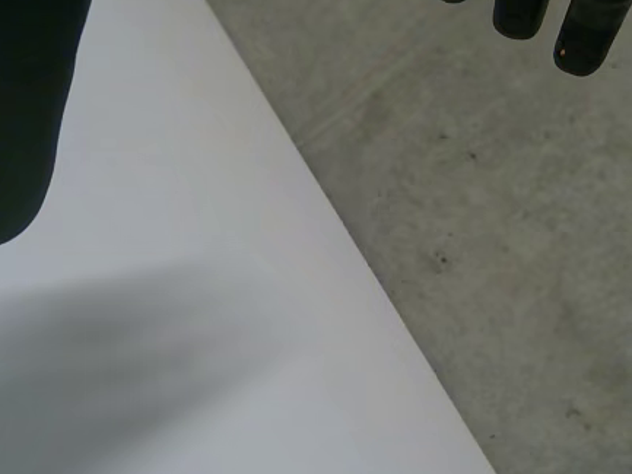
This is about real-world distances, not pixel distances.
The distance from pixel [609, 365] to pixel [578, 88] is 0.279 m.
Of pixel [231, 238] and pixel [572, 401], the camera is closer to pixel [231, 238].
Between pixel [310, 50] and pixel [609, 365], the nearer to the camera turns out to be pixel [609, 365].
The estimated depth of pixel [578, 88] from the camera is 0.556 m.
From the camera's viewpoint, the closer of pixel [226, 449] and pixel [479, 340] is pixel [226, 449].
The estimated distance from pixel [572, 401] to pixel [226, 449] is 0.402 m.
